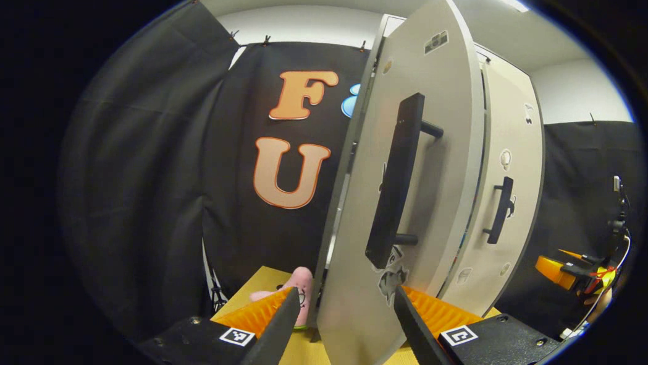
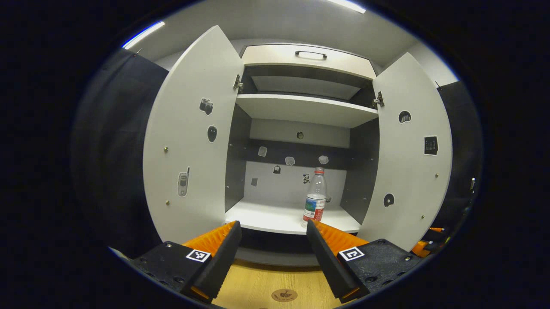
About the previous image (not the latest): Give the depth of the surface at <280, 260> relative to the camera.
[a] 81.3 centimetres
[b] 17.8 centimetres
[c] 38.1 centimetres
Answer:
[a] 81.3 centimetres
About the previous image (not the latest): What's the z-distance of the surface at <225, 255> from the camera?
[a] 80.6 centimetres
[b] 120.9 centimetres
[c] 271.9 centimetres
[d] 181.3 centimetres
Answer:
[a] 80.6 centimetres
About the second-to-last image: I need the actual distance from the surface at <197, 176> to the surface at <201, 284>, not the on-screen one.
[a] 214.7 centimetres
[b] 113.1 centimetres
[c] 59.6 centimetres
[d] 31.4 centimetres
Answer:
[c] 59.6 centimetres
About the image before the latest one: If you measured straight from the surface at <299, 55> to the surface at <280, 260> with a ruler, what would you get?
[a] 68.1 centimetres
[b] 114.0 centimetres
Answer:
[b] 114.0 centimetres
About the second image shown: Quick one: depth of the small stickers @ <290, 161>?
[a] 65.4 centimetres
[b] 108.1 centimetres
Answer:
[a] 65.4 centimetres
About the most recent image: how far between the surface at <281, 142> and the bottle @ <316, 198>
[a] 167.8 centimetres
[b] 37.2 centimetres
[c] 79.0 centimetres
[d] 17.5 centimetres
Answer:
[b] 37.2 centimetres
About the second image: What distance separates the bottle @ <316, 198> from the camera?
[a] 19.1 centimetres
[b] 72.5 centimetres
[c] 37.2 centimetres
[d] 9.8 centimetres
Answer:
[c] 37.2 centimetres
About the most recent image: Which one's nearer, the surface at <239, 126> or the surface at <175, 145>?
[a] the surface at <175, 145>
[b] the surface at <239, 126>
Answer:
[a] the surface at <175, 145>
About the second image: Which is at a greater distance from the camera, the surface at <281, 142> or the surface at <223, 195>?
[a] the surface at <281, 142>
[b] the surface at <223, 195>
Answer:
[a] the surface at <281, 142>
